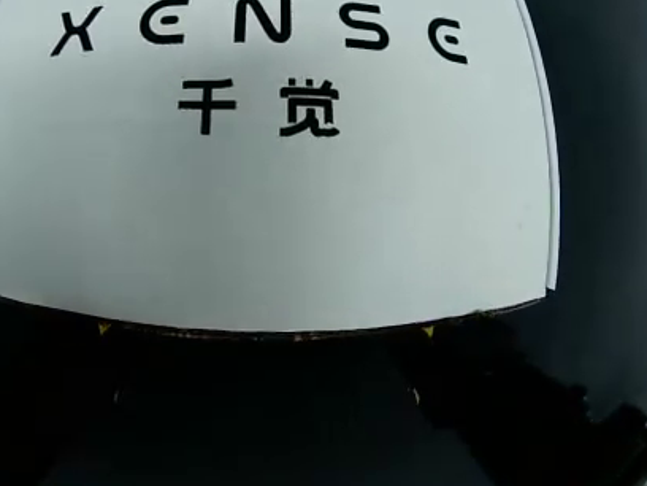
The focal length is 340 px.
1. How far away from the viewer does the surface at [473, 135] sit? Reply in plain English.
Roughly 84 mm.
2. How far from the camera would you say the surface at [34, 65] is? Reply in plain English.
That's 57 mm.
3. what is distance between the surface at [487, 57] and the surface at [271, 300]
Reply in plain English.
Approximately 94 mm.
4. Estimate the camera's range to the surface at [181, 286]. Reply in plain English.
Maybe 72 mm.
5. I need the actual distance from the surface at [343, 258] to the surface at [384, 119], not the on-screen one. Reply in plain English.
I get 35 mm.
